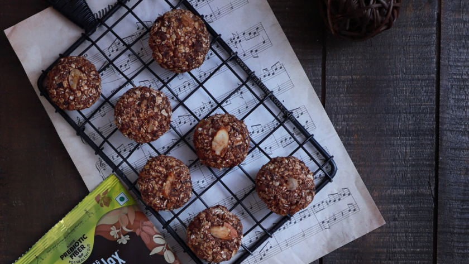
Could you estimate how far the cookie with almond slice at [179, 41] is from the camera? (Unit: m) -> 0.332m
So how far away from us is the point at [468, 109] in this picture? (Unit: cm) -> 36.9cm
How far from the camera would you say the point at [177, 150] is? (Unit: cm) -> 36.7cm
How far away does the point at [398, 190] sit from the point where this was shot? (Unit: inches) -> 14.7in
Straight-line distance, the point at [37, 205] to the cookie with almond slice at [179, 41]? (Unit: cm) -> 18.3cm
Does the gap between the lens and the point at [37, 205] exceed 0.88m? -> no
